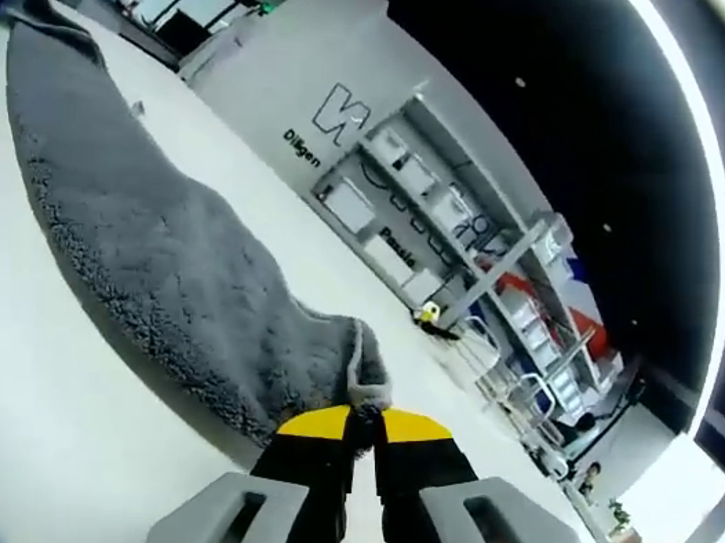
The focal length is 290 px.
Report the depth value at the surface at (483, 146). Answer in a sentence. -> The range from the camera to the surface at (483, 146) is 2.60 metres.
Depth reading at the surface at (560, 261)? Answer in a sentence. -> In camera coordinates, the surface at (560, 261) has a depth of 2.37 metres.
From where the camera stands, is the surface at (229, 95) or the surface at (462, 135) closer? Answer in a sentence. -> Weighing the surface at (229, 95) against the surface at (462, 135) for camera distance, the nearer is the surface at (229, 95).
